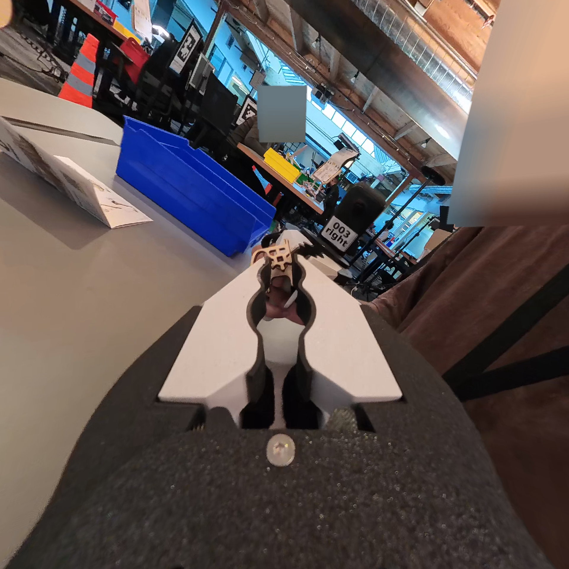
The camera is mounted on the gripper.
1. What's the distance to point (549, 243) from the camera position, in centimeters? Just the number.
23.6
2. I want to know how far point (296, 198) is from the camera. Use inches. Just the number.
71.2
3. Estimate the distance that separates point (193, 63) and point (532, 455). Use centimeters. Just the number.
358.0
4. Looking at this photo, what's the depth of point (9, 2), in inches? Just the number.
12.2
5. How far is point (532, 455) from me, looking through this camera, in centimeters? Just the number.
17.6
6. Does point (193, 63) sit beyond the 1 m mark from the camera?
yes
